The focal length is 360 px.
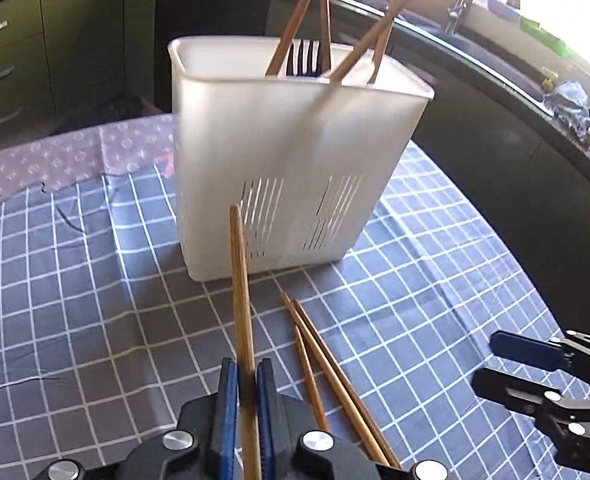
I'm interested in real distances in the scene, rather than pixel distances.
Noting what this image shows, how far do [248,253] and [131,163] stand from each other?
172 mm

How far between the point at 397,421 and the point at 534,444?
14.6 cm

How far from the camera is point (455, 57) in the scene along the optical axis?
0.678 meters

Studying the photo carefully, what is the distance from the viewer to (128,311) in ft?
0.736

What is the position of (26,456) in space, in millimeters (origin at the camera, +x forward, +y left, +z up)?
(141, 155, -125)

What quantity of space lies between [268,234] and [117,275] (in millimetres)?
115

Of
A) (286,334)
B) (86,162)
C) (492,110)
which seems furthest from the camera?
(492,110)

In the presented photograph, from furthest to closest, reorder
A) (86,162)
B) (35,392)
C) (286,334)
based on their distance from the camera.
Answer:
(86,162)
(286,334)
(35,392)

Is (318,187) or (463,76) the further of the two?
(463,76)

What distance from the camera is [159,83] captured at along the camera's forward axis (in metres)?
1.455

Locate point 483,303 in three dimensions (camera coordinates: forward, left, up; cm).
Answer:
(31.1, -18.3, -5.5)

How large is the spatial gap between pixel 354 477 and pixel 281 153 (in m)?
0.155

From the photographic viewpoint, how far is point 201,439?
0.075 m

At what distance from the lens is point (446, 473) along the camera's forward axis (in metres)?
0.062

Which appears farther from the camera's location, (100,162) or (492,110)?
(492,110)

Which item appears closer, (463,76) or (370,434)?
(370,434)

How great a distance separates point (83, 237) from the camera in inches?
10.05

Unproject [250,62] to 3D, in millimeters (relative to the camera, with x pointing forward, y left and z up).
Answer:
(195, 23, 105)

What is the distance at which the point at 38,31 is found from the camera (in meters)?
1.055

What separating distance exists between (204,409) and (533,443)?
29.4 cm

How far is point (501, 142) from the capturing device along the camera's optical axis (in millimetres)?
700

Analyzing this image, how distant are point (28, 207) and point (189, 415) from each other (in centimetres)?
28.7

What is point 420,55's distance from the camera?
0.727 metres
